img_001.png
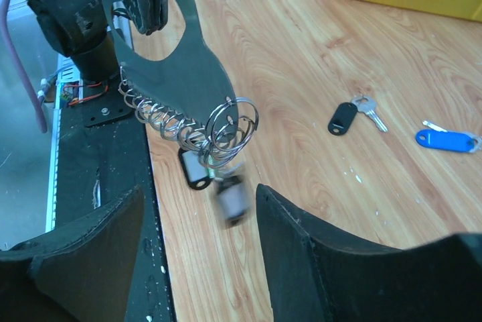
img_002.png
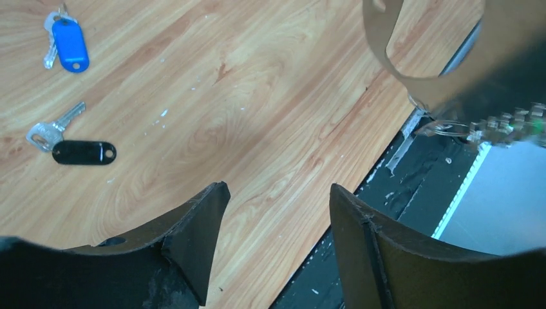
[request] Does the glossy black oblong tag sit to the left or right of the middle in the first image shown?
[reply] Right
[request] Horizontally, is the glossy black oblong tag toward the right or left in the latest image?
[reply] Left
